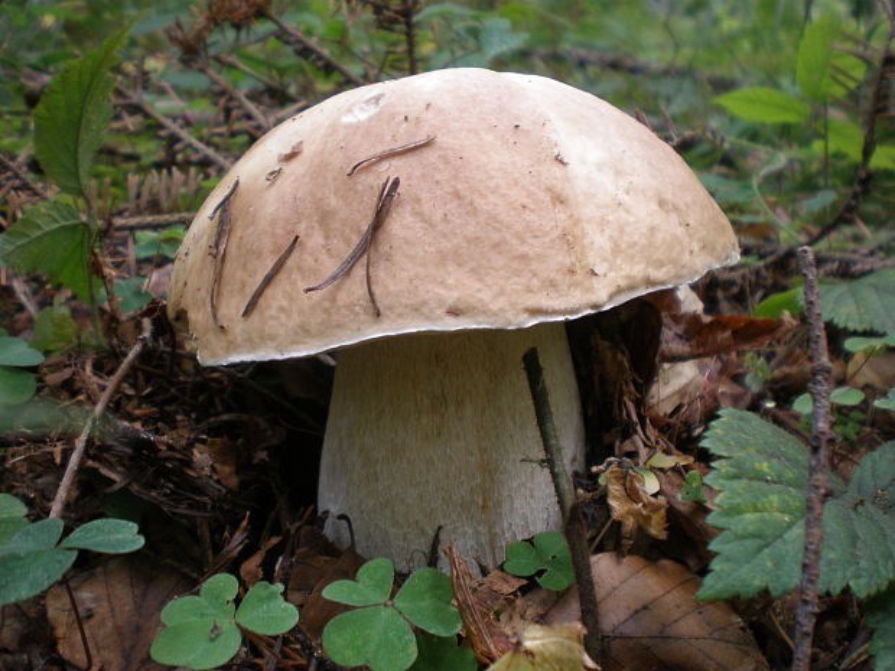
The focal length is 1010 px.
The dead twig on ground at (94, 420) and pixel (259, 386) differ in depth, and the closer of them is the dead twig on ground at (94, 420).
Seen from the camera, the twig at (566, 504) lies at a depth of 6.7 inches.
In this image, the depth of the brown mushroom cap at (451, 217) is roughly 6.8 inches.
From where the picture was taken, pixel (866, 295) is about 9.3 inches away.
The distance between the lens and the green leaf at (77, 116) is 8.6 inches.
